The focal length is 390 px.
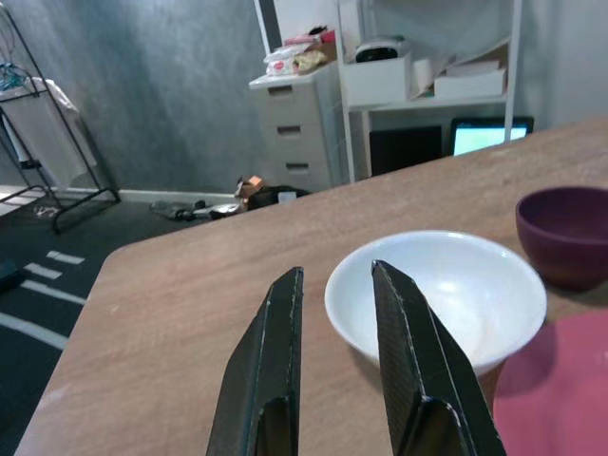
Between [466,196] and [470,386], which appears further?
[466,196]

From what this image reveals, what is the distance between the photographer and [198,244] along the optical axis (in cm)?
54.1

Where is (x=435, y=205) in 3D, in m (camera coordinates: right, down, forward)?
(0.168, -0.024, 0.497)

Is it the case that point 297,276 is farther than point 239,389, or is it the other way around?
point 297,276

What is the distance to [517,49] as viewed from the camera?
1.033 metres

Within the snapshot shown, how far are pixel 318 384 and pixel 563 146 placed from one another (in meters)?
0.527

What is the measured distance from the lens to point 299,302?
8.8 centimetres

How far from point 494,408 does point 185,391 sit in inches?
9.17

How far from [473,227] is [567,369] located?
20.7 cm

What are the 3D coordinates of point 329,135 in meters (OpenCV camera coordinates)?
(0.082, -0.311, 1.342)

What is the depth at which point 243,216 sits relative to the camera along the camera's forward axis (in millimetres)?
590

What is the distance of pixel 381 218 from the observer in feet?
1.630

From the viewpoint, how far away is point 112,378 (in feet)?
1.142

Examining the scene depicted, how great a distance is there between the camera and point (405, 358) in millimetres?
73

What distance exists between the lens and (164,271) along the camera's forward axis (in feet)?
1.626

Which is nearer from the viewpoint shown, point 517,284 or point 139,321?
point 517,284

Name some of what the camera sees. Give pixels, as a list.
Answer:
- purple mug (570, 233)

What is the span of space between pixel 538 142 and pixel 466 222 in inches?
10.45
